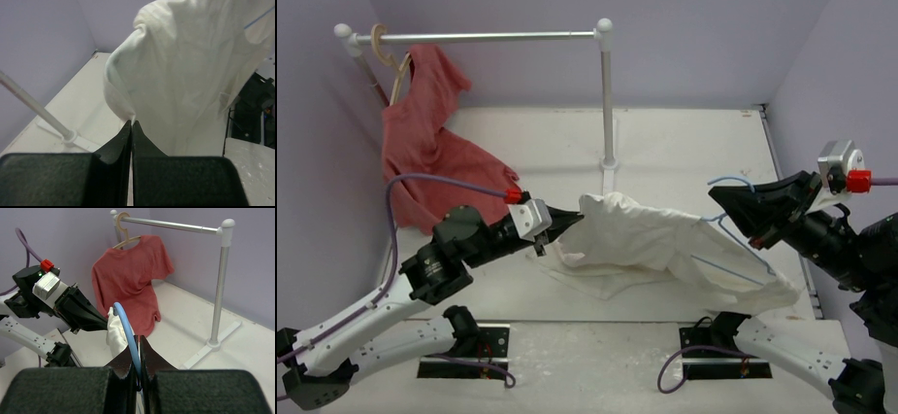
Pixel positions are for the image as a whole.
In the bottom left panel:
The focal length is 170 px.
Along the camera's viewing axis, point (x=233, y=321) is 79 centimeters out.
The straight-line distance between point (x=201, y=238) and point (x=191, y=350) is 52 centimeters.
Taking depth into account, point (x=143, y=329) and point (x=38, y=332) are 55 centimeters apart.
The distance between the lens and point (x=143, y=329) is 82 centimeters.
